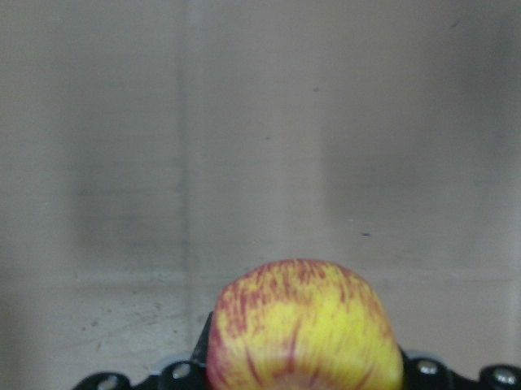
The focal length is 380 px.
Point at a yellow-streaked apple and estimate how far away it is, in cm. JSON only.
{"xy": [299, 324], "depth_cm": 10.9}
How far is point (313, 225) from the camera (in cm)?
29.0
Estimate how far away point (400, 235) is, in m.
0.29
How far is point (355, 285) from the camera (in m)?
0.12
